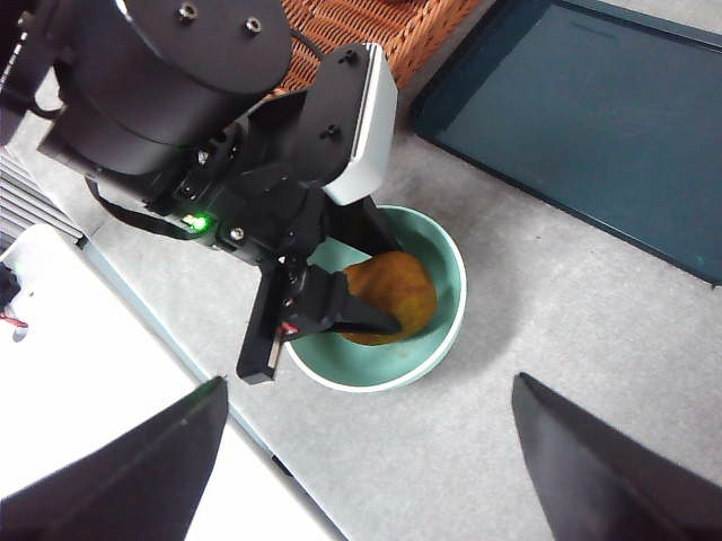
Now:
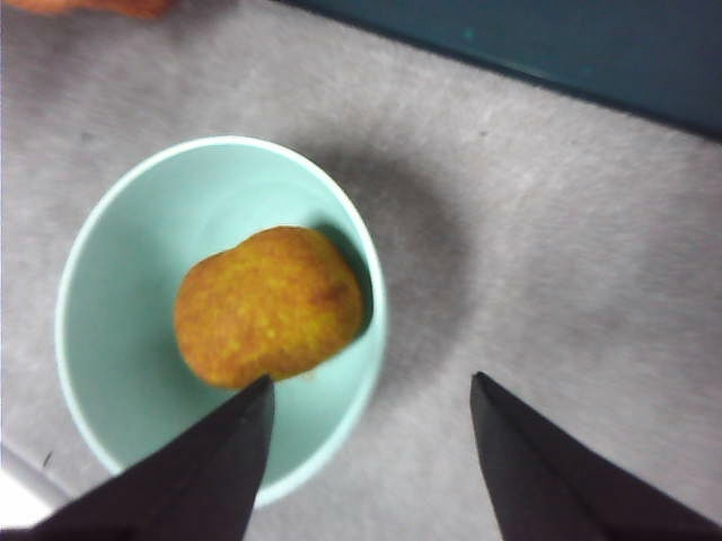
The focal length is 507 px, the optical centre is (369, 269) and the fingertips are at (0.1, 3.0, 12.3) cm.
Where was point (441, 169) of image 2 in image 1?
[509, 252]
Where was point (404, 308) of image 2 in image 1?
[470, 327]
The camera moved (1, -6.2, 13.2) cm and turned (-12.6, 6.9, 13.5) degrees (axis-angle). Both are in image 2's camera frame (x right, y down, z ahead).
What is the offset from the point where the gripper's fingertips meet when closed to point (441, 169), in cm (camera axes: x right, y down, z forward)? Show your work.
Same point in image 1: (509, 252)
Lens distortion: small
Corrected for the turn = (509, 252) rotated by (12.6, -6.9, -13.5) degrees = (428, 114)
Disparity in y = 114 - 169 = -55 px
Pixels from centre = 114 - 269 = -155 px
Depth = (focal length * move down - pixels from centre * move ahead) / disparity = (507 * (-6.2) - (-155) * 13.2) / (-55) = (-3143.4 - (-2046)) / (-55) = -1097.4 / (-55) = 20.0 cm
Right of the camera = (x - centre x) * depth / focal length = (441 - 369) * 20.0 / 507 = 2.8 cm
Down from the camera = (y - centre y) * depth / focal length = (169 - 269) * 20.0 / 507 = -3.9 cm
From the fingertips = (right, down, depth) - fingertips = (2.8, -3.9, 20.0) - (0.1, 3.0, 12.3) = (2.7, -6.9, 7.7) cm
Would the fingertips close on that exact spot? no
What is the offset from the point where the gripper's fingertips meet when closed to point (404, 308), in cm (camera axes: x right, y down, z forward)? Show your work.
Same point in image 1: (470, 327)
Lens distortion: small
Corrected for the turn = (470, 327) rotated by (12.6, -6.9, -13.5) degrees = (406, 198)
Disparity in y = 198 - 308 = -110 px
Pixels from centre = 198 - 269 = -71 px
Depth = (focal length * move down - pixels from centre * move ahead) / disparity = (507 * (-6.2) - (-71) * 13.2) / (-110) = (-3143.4 - (-937.2)) / (-110) = -2206.2 / (-110) = 20.1 cm
Right of the camera = (x - centre x) * depth / focal length = (404 - 369) * 20.1 / 507 = 1.4 cm
Down from the camera = (y - centre y) * depth / focal length = (308 - 269) * 20.1 / 507 = 1.5 cm
From the fingertips = (right, down, depth) - fingertips = (1.4, 1.5, 20.1) - (0.1, 3.0, 12.3) = (1.3, -1.5, 7.8) cm
Would the fingertips close on that exact spot? no
